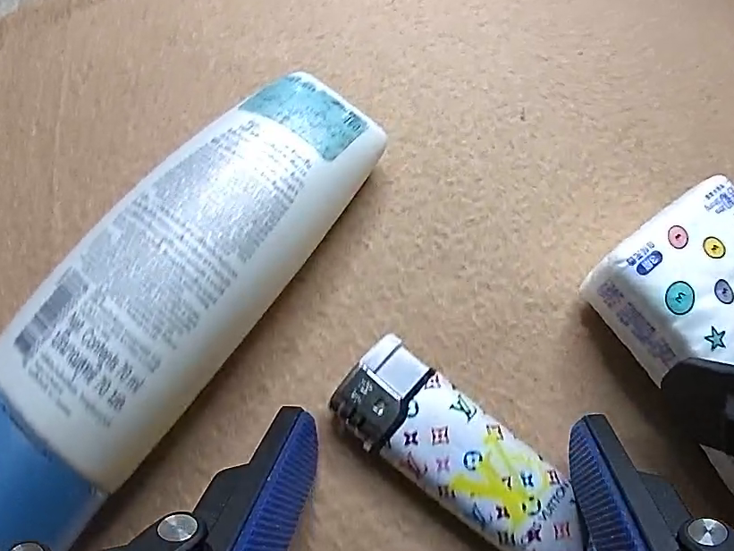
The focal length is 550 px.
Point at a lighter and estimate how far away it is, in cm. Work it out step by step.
Pixel: (485, 471)
Edge pixels: (453, 516), (517, 437)
Apparent size = sqrt((517 - 453)^2 + (516 - 437)^2) = 102 px
Real size ≈ 2.3 cm
Distance = focal length * real size / apparent size = 550 * 2.3 / 102 = 12.4 cm
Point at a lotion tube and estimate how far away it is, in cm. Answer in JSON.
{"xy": [172, 292], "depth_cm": 10.5}
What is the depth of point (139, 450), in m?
0.100
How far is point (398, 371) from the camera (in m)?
0.122
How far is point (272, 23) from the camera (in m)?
0.173
